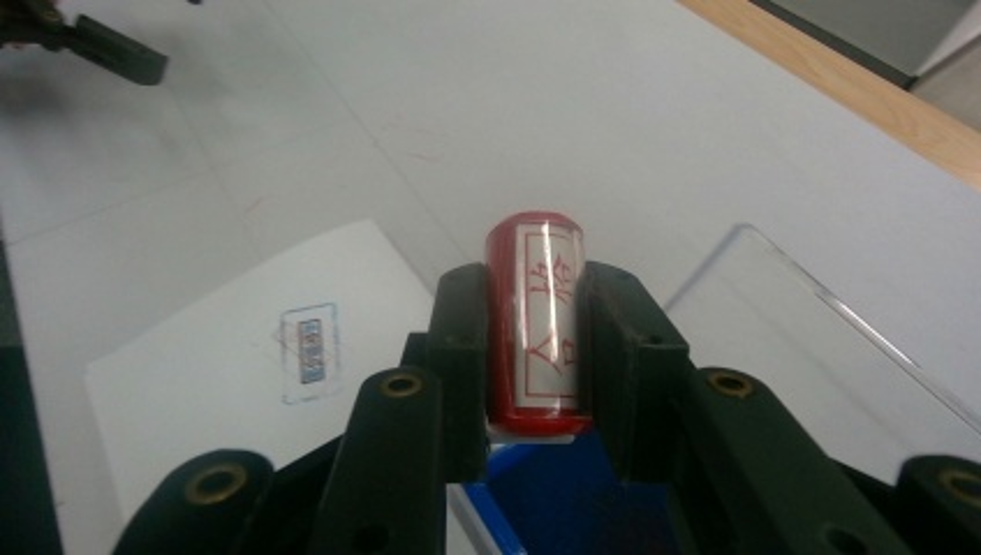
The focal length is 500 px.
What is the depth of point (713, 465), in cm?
6.0
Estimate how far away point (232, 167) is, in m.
0.296
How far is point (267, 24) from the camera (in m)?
0.379
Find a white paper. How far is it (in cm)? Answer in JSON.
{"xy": [232, 382], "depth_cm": 20.9}
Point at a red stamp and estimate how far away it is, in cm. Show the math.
Location: (535, 317)
Endpoints: (534, 211), (540, 435)
Size in the image = sqrt((540 - 534)**2 + (435 - 211)**2) = 224 px
Physical size ~ 4.2 cm
Depth = focal length * physical size / size in the image = 500 * 4.2 / 224 = 9.4 cm
